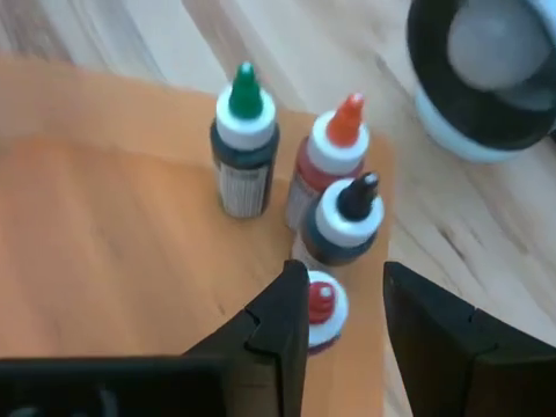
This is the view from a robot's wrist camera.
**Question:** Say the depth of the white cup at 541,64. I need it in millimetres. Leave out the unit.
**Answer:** 184

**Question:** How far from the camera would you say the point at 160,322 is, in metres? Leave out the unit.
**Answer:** 0.224

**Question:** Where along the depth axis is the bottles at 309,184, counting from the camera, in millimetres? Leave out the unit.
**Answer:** 187

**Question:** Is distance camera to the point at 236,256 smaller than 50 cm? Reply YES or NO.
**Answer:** YES

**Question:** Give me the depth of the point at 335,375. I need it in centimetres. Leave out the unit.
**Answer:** 21.9

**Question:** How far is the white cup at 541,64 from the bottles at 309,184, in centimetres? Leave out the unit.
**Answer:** 13.7

